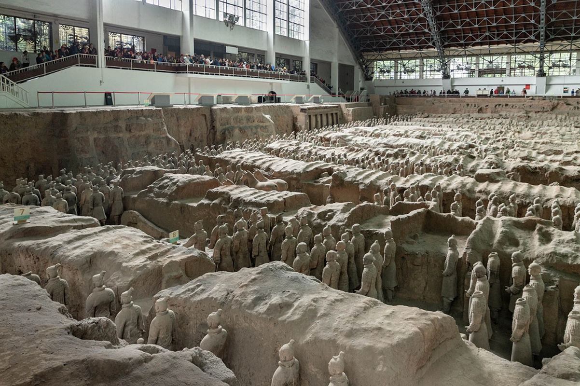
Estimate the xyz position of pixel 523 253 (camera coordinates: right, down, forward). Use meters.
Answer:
(2.70, 0.70, 5.48)

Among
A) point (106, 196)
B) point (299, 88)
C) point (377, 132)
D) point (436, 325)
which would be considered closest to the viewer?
point (436, 325)

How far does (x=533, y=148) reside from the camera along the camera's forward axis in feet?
42.7

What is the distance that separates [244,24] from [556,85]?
19969 mm

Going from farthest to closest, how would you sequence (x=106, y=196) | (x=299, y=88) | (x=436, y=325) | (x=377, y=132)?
(x=299, y=88) > (x=377, y=132) > (x=106, y=196) > (x=436, y=325)

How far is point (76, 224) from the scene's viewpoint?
244 inches

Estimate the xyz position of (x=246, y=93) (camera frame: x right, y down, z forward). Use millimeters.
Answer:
(-2312, -5275, 25078)

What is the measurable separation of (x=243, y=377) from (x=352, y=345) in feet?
3.37

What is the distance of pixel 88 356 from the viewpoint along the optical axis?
2773 millimetres

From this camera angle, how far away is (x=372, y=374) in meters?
3.12

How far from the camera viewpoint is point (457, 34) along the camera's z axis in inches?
1225

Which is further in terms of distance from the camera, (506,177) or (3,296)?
(506,177)

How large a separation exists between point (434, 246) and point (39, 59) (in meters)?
14.7

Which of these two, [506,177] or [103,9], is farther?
[103,9]

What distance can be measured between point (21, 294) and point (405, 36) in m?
33.4

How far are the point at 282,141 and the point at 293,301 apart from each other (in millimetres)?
11768

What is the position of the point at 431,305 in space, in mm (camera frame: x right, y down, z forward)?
(1762, 1402, 5895)

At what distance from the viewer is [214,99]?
2011cm

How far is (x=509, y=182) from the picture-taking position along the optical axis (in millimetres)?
8867

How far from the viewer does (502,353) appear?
482 cm

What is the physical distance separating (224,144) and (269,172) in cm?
602

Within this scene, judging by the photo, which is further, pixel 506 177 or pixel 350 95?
pixel 350 95

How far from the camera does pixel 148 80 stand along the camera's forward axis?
62.6 feet
